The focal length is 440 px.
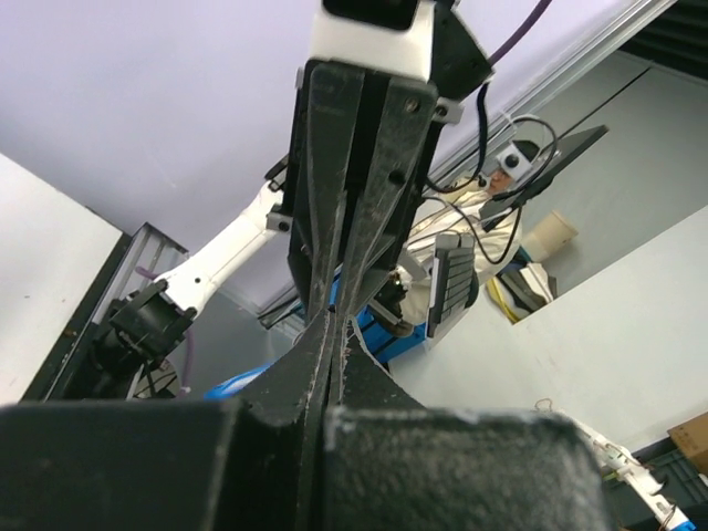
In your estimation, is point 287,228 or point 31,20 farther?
point 31,20

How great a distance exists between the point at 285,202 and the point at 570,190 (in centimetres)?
337.5

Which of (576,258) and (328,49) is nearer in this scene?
(328,49)

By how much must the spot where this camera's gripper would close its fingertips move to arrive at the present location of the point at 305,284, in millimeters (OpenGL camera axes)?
(-17, 10, -60)

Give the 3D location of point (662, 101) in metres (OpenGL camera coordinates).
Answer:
(2.221, 1.211, -3.074)

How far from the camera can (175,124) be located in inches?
27.19

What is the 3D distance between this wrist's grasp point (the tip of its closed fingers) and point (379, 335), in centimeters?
194.6

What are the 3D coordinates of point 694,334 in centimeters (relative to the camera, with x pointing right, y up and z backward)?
(153.7, -28.8, -192.8)

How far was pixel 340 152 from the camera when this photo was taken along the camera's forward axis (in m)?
0.19

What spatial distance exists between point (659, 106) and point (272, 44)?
344.3cm

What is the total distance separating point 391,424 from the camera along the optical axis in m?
0.03

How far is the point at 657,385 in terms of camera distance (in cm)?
191.1

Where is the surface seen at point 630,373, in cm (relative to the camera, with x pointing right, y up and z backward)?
(129.9, -48.0, -200.9)

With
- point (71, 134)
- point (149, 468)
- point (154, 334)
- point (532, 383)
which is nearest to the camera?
point (149, 468)

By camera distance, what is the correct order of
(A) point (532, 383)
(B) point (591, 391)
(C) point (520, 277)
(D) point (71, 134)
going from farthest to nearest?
1. (C) point (520, 277)
2. (A) point (532, 383)
3. (B) point (591, 391)
4. (D) point (71, 134)

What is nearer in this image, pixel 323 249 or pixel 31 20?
pixel 323 249

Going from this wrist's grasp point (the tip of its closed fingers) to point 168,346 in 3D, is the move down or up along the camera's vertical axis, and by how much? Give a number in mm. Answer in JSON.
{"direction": "down", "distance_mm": 72}

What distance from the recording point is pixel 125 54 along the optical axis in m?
0.63

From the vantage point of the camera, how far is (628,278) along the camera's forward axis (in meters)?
2.26

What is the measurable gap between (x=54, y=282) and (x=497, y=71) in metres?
0.72

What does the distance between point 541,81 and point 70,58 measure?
0.71 m

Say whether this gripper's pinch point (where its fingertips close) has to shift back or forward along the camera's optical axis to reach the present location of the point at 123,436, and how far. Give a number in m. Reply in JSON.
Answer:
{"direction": "back", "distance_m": 0.117}

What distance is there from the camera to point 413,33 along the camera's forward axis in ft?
0.65

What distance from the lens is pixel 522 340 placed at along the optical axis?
2467mm

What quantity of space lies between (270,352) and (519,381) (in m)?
1.88

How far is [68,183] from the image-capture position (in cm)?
72.5

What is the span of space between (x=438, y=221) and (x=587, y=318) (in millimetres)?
1876
